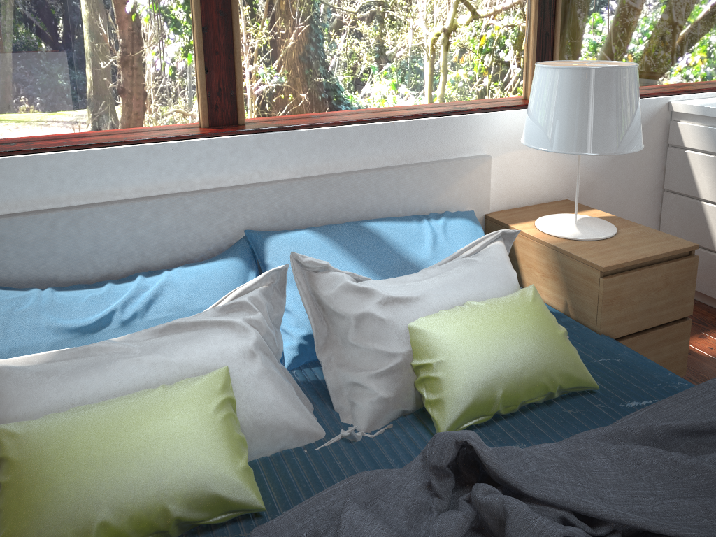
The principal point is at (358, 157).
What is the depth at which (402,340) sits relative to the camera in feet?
5.03

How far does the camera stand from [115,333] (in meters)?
1.54

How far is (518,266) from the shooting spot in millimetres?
2217

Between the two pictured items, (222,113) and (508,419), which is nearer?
(508,419)

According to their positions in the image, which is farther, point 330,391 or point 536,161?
point 536,161

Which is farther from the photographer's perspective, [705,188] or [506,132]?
[705,188]

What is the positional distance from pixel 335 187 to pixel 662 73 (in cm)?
180

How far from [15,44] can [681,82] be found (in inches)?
111

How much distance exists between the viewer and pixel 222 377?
1360mm

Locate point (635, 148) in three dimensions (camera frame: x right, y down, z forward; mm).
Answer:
(901, -30, 1983)

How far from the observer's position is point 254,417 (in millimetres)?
1364

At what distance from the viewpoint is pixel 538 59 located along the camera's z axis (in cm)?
255

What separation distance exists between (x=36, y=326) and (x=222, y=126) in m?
0.82

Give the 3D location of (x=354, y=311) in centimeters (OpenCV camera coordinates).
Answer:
(-1, 40, 157)

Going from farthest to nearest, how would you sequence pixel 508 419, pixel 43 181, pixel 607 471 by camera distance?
1. pixel 43 181
2. pixel 508 419
3. pixel 607 471

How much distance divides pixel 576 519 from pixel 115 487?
801mm

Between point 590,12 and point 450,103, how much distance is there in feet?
2.58

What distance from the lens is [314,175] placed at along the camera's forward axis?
208 cm

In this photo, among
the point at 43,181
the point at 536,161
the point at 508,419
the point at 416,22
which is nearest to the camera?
the point at 508,419

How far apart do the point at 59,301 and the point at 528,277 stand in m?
1.50

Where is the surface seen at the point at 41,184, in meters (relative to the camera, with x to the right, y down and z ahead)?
(-0.89, 0.07, 1.72)

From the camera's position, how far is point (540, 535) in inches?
35.3

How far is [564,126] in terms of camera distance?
1.97 metres
